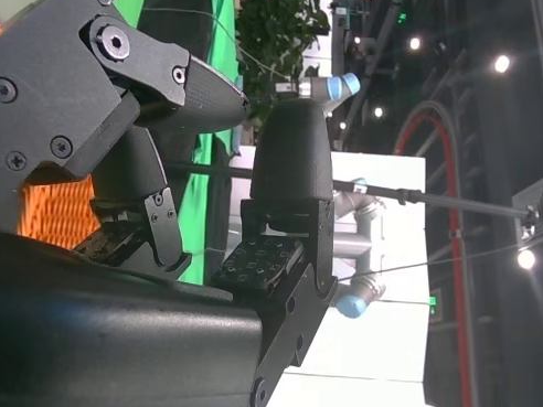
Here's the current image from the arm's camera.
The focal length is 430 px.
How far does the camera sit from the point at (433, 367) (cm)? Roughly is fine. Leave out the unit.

385

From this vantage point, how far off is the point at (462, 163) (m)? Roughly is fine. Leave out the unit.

3.99

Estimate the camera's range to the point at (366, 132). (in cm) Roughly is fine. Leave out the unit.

513

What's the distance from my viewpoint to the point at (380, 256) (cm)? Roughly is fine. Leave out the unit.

178

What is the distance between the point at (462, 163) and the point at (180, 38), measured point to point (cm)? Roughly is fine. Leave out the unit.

353

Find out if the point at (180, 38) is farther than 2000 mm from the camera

no

